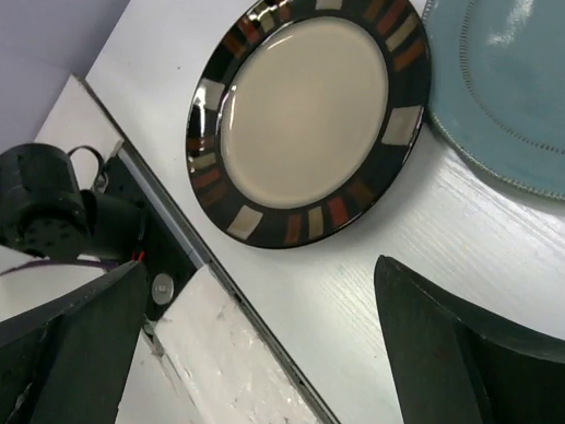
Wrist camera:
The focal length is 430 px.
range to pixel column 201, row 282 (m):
0.382
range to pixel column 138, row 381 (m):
0.405
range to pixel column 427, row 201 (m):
0.287
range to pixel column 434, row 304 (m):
0.100
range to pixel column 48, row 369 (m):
0.085
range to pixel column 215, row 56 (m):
0.409
